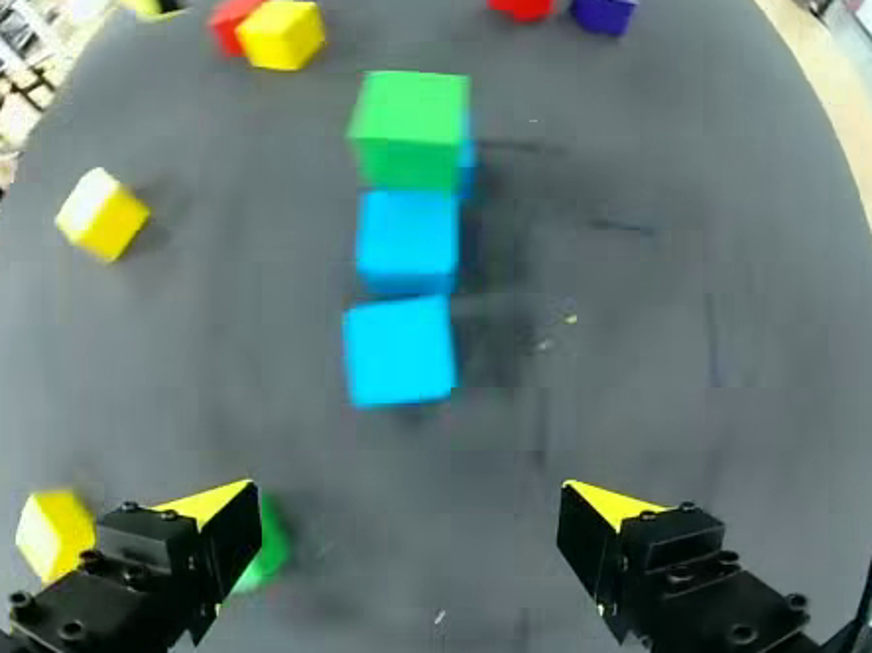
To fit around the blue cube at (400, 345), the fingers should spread 3.3 centimeters.
